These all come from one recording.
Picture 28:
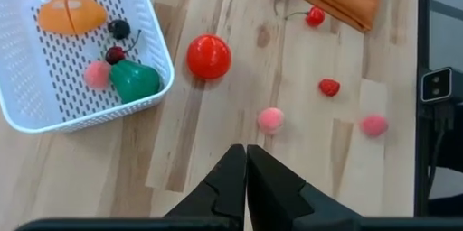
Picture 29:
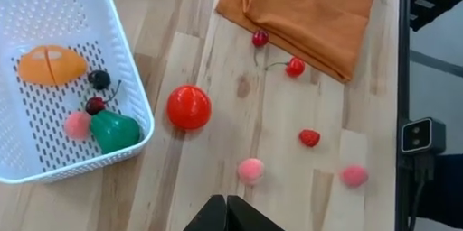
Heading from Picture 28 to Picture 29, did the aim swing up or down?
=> up
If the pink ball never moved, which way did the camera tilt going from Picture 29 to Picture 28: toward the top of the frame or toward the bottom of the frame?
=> toward the bottom of the frame
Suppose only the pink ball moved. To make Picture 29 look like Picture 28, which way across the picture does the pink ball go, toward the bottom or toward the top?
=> toward the top
